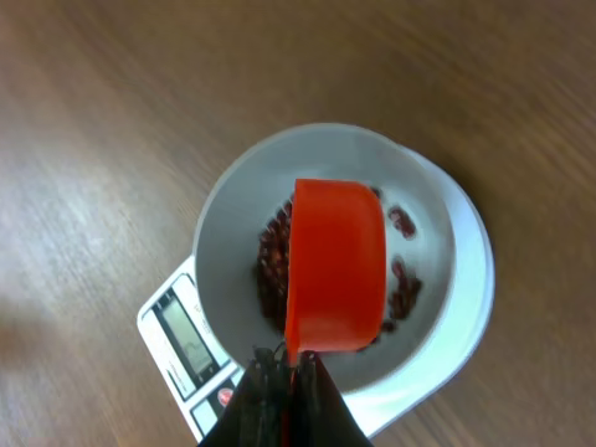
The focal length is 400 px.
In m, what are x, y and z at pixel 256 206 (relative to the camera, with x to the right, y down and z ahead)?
(-0.023, -0.009, 0.219)

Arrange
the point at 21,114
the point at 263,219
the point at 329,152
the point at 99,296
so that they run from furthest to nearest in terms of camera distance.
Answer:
the point at 21,114 → the point at 99,296 → the point at 263,219 → the point at 329,152

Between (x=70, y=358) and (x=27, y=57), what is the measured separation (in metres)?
0.314

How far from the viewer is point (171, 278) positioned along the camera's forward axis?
0.279 meters

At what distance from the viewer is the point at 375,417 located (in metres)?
0.215

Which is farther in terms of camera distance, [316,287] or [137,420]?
[137,420]

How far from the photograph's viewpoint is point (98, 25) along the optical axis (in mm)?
385

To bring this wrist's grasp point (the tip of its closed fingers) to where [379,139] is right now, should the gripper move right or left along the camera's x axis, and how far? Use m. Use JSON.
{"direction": "right", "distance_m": 0.036}

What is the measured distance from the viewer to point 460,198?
20.4 cm

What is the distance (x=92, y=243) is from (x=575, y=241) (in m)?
0.345

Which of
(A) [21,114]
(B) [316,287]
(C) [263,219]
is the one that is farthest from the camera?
(A) [21,114]

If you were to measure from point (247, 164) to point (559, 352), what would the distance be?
0.618 ft

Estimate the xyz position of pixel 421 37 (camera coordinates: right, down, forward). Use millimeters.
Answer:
(82, -124, 268)

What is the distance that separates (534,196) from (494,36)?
10.5cm

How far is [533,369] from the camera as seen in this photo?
0.700 feet

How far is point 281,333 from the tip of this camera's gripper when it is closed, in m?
0.121

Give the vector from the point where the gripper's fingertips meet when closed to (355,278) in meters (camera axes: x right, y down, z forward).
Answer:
(0.016, -0.020, 0.009)

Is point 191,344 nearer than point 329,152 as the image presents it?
No

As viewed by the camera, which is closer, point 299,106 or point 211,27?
point 299,106

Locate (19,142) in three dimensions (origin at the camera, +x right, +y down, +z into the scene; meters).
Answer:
(-0.279, -0.081, 0.396)

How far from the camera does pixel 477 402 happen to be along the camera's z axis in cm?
21.9

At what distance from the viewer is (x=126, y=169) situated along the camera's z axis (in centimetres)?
33.9

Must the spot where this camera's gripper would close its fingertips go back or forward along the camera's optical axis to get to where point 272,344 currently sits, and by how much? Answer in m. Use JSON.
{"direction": "forward", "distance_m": 0.109}

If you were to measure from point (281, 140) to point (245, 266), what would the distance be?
0.232 ft

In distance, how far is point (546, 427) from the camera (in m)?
0.207

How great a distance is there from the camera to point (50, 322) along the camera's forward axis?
0.339m

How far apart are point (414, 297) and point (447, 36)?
0.582 ft
